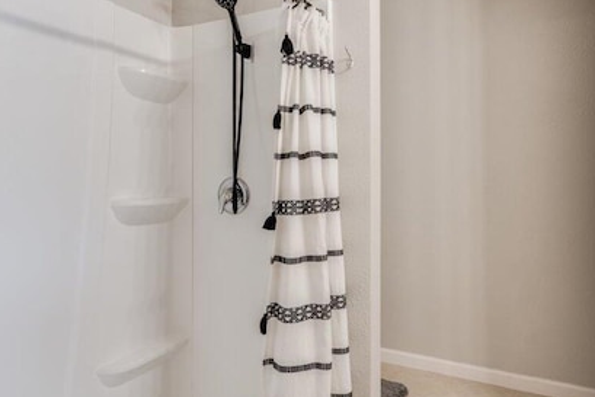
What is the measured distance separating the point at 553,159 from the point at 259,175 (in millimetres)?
1659

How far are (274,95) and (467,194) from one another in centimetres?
141

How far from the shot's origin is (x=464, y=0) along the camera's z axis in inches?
90.2

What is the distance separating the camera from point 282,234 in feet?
4.55

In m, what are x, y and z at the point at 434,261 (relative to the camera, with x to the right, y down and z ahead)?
(0.85, 0.38, 2.49)

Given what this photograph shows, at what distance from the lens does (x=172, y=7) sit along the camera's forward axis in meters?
1.97

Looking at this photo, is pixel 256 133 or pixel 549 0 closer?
pixel 256 133

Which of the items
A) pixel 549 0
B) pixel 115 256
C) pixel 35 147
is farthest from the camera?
pixel 549 0

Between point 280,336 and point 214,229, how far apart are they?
0.64 meters

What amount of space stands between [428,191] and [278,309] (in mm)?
1459

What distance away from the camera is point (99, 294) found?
1.62m

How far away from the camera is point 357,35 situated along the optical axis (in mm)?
1515

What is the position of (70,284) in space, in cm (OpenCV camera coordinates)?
(-86, 32, 151)

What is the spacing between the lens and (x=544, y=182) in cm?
221

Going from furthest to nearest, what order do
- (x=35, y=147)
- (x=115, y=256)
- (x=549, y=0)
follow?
(x=549, y=0) > (x=115, y=256) > (x=35, y=147)

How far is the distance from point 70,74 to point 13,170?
1.35ft

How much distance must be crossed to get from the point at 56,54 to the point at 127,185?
583mm

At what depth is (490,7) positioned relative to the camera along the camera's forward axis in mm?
2239

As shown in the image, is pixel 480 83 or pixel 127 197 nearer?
pixel 127 197

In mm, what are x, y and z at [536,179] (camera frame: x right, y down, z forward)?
(1347, -115, 2227)

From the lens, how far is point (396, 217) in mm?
2567

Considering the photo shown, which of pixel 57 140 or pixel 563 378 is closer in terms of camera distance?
pixel 57 140

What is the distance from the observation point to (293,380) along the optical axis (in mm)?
1370
